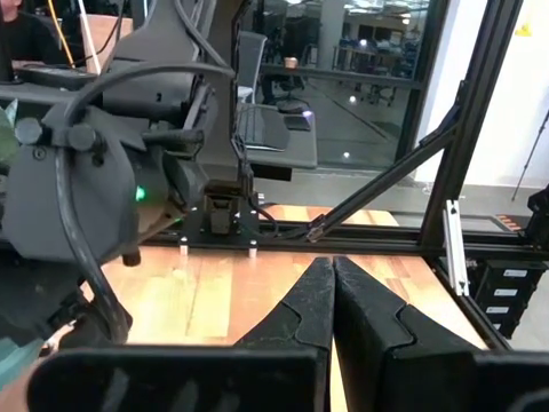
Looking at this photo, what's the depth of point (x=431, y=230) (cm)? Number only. 63.0
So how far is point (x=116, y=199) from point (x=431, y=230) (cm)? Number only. 57.1
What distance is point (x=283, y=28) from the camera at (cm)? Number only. 315.2
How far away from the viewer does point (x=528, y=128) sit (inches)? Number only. 111.9
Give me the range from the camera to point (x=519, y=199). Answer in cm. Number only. 284.6
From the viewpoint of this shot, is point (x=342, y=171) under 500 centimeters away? yes
